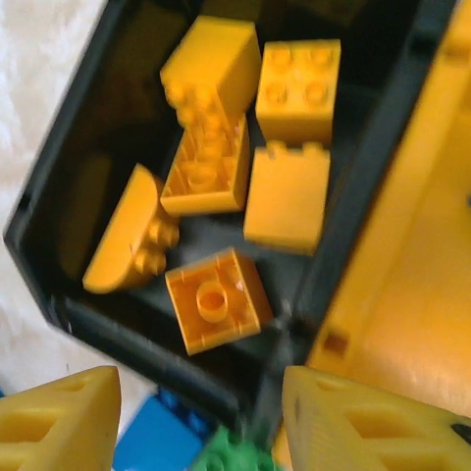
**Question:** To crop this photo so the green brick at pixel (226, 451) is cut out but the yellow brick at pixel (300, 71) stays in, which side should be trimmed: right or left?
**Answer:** left

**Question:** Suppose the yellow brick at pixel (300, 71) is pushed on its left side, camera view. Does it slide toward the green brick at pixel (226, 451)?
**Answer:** no

